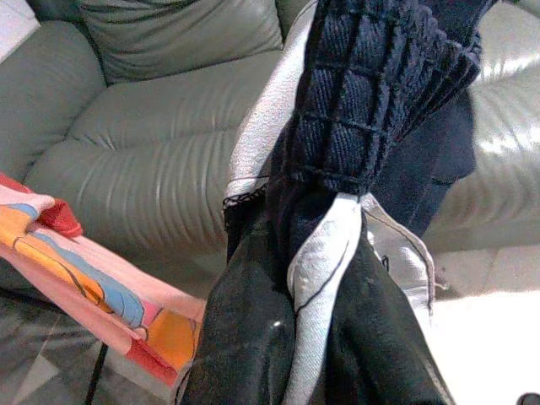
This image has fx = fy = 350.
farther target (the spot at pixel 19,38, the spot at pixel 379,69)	The spot at pixel 19,38.
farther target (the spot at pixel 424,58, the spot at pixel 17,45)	The spot at pixel 17,45.
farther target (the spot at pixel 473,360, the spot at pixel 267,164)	The spot at pixel 473,360.
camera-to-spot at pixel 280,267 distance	6 centimeters.
